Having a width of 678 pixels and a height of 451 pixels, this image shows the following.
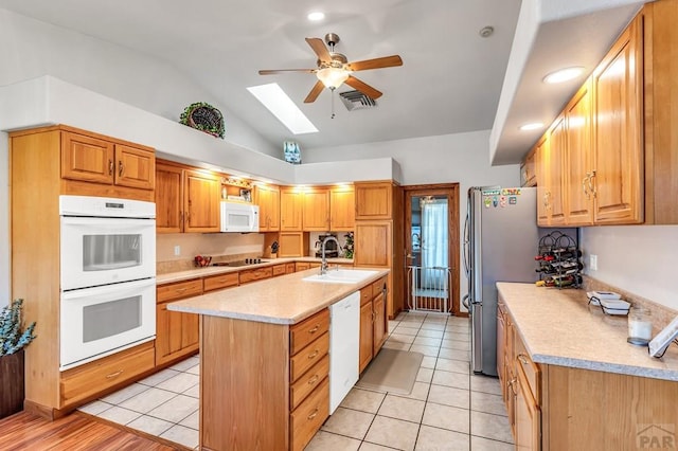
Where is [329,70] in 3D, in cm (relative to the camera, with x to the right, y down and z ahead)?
(-8, -130, 279)

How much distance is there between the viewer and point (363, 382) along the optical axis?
3045mm

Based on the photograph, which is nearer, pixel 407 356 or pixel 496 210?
pixel 496 210

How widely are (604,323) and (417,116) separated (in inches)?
149

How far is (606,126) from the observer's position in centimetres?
152

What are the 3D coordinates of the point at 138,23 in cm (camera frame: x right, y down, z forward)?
(-192, -193, 319)

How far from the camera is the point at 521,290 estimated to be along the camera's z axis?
2635 mm

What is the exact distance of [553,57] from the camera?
1557 millimetres

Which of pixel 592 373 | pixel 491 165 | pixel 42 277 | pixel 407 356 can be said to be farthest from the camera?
pixel 491 165

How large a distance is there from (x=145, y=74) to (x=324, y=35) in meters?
2.08

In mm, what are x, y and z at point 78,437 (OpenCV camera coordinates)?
(-1749, 1429, 2246)

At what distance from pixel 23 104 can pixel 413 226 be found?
4.97 m

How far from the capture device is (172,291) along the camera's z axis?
3371mm

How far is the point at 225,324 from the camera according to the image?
1977 millimetres

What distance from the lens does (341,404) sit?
8.75 ft

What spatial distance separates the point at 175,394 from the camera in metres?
2.84

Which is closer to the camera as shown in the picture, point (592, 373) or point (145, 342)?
point (592, 373)

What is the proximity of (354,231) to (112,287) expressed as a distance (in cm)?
346

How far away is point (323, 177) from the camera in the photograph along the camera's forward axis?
553cm

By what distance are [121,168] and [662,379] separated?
363 centimetres

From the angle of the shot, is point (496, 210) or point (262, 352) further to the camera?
point (496, 210)

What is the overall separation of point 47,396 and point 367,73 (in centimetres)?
424

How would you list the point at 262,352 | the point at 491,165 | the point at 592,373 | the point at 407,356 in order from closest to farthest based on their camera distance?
the point at 592,373
the point at 262,352
the point at 407,356
the point at 491,165
